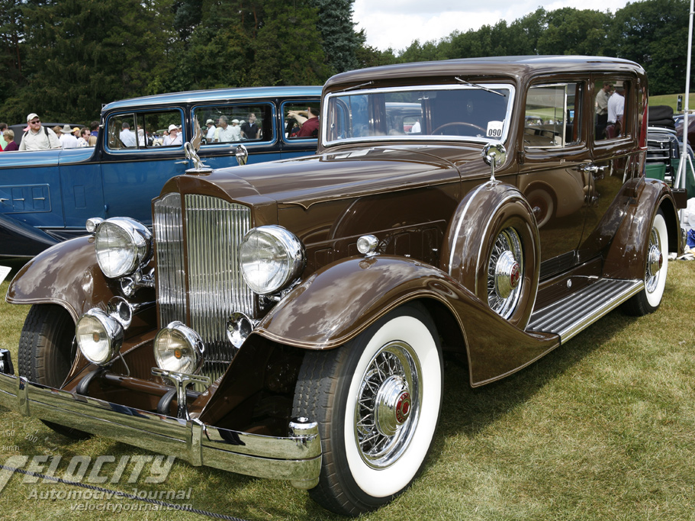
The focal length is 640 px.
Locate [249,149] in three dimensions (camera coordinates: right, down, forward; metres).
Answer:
(-1.18, -1.34, 7.64)

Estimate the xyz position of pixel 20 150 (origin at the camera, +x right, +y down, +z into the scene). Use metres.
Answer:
(-4.54, -1.53, 8.84)

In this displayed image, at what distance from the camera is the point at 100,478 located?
288 cm

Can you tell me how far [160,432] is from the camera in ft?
7.41

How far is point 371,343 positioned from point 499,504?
2.87ft

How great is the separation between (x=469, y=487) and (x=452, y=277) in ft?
3.09

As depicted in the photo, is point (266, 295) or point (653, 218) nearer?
point (266, 295)

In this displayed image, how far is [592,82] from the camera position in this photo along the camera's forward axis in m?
4.43

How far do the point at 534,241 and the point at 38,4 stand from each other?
149ft

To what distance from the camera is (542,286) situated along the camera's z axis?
4.22 m

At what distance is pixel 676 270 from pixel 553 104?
3395mm

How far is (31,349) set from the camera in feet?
10.3

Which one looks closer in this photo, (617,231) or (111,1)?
(617,231)

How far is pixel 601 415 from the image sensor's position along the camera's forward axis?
3402 millimetres

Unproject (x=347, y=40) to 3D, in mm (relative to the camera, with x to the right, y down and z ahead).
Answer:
(-1, -12693, 36844)

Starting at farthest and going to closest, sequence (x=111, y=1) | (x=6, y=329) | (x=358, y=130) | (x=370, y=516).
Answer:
(x=111, y=1) > (x=6, y=329) > (x=358, y=130) > (x=370, y=516)

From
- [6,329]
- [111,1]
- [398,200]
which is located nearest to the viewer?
[398,200]

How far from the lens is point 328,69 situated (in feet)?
116

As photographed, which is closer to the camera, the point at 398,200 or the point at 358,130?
the point at 398,200

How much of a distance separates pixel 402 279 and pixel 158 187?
5848mm

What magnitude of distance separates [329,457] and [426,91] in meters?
2.54

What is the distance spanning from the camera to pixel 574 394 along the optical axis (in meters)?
3.69

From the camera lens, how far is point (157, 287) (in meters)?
3.03
